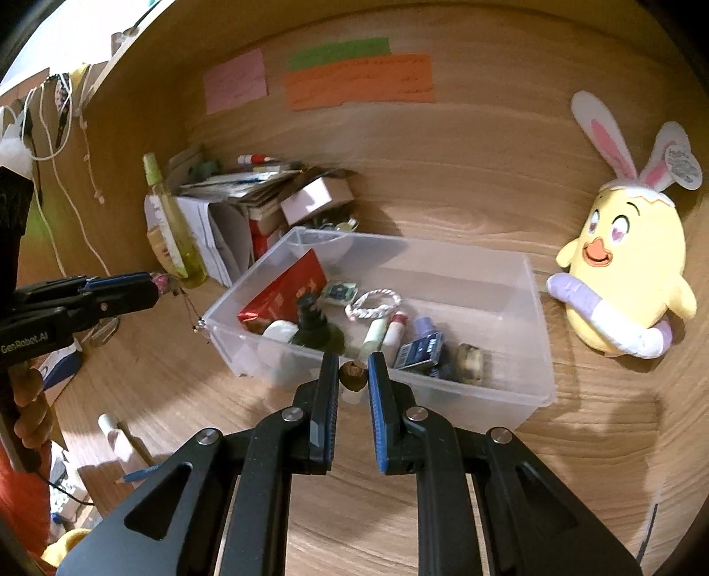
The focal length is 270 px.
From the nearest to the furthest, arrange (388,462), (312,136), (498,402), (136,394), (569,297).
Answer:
(388,462) → (498,402) → (569,297) → (136,394) → (312,136)

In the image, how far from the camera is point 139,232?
15.19 inches

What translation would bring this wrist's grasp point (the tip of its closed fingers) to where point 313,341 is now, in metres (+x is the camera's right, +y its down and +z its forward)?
(-0.026, -0.003, 0.056)

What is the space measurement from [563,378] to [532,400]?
126 millimetres

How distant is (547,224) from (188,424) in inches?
18.36

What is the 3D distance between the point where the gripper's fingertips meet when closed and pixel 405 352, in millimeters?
113

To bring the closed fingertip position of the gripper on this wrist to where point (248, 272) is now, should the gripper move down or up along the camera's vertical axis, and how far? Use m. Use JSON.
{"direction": "up", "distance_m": 0.057}

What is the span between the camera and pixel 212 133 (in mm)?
398

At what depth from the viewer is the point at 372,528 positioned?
0.438 feet

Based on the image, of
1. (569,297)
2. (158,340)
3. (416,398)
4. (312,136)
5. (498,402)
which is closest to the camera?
(498,402)

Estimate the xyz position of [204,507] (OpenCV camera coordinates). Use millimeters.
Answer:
(-34, 50, 42)

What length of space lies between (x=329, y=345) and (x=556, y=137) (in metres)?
0.333

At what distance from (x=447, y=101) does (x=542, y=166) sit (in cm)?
13.6

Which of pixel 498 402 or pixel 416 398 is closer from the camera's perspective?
pixel 498 402

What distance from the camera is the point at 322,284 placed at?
1.071 ft

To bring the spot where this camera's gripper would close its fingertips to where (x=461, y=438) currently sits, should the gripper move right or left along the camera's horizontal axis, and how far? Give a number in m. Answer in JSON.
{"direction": "right", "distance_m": 0.033}

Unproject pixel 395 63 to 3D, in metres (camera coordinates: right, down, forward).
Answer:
(0.054, -0.275, 0.237)

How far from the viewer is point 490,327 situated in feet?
0.859

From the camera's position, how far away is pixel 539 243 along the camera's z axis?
29.6cm

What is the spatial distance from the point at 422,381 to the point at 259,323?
0.470 ft

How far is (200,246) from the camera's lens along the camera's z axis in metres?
0.353

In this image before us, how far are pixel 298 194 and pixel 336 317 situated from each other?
165 mm

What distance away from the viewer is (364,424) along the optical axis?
201 millimetres

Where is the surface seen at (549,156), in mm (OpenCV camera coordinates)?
(234, -161, 227)

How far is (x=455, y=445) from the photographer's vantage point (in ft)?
0.208

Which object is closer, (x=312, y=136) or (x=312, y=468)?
(x=312, y=468)

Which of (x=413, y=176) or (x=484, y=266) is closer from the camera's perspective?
(x=484, y=266)
